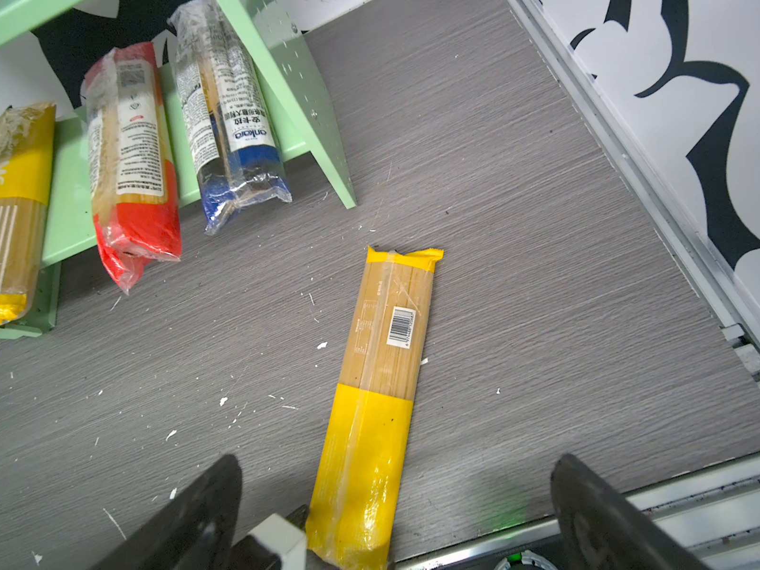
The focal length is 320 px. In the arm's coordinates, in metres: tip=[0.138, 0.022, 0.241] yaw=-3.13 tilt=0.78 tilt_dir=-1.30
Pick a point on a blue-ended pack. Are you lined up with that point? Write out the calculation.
Blue-ended pack: pixel (237, 161)
Spot straight below the gripper: (455, 410)
Error right in the image ≈ -0.163 m
Error up in the image ≈ 0.195 m
Image right, in the arm's axes = (cos(yaw), sin(yaw)) = (cos(-3.13), sin(-3.13)) = (-1.000, -0.012)
Image up, in the arm's axes = (-sin(yaw), cos(yaw)) = (0.012, -1.000)
Move = error right * image right + error up * image up = -0.163 * (-1.000, -0.012) + 0.195 * (0.012, -1.000) = (0.165, -0.193) m
Goal = tip + move = (0.138, 0.022) + (0.165, -0.193) = (0.303, -0.171) m
Length of the move = sqrt(0.165^2 + (-0.193)^2) = 0.254 m
Lined up (within 0.02 m)? 0.254 >= 0.02, so no
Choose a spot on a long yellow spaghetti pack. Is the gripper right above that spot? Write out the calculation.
Long yellow spaghetti pack: pixel (358, 479)
Spot straight below the gripper: (455, 410)
Error right in the image ≈ -0.092 m
Error up in the image ≈ -0.058 m
Image right, in the arm's axes = (cos(yaw), sin(yaw)) = (cos(-3.13), sin(-3.13)) = (-1.000, -0.012)
Image up, in the arm's axes = (-sin(yaw), cos(yaw)) = (0.012, -1.000)
Move = error right * image right + error up * image up = -0.092 * (-1.000, -0.012) + (-0.058) * (0.012, -1.000) = (0.091, 0.059) m
Goal = tip + move = (0.138, 0.022) + (0.091, 0.059) = (0.229, 0.081) m
Length of the move = sqrt(0.091^2 + 0.059^2) = 0.108 m
Lined up (within 0.02 m)? 0.108 >= 0.02, so no
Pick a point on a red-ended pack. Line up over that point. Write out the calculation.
Red-ended pack: pixel (130, 157)
Spot straight below the gripper: (455, 410)
Error right in the image ≈ -0.276 m
Error up in the image ≈ 0.214 m
Image right, in the arm's axes = (cos(yaw), sin(yaw)) = (cos(-3.13), sin(-3.13)) = (-1.000, -0.012)
Image up, in the arm's axes = (-sin(yaw), cos(yaw)) = (0.012, -1.000)
Move = error right * image right + error up * image up = -0.276 * (-1.000, -0.012) + 0.214 * (0.012, -1.000) = (0.279, -0.211) m
Goal = tip + move = (0.138, 0.022) + (0.279, -0.211) = (0.417, -0.189) m
Length of the move = sqrt(0.279^2 + (-0.211)^2) = 0.350 m
Already lined up (within 0.02 m)? 0.350 >= 0.02, so no
